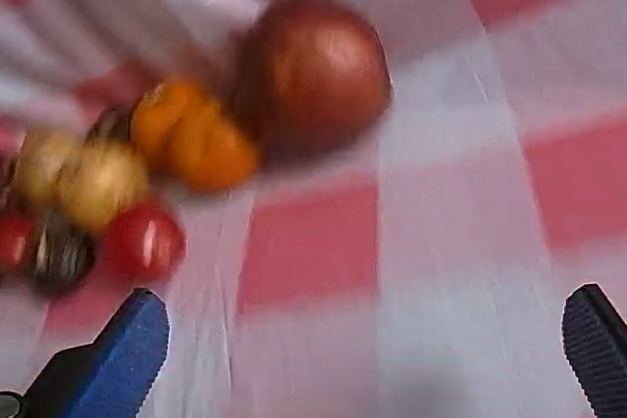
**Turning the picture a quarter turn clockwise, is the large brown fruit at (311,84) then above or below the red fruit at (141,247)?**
below

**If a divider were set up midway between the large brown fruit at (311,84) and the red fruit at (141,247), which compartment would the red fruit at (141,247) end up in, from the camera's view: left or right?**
left

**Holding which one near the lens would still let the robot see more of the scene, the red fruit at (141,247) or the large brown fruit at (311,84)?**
the red fruit

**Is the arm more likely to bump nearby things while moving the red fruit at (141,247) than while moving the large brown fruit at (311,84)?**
no

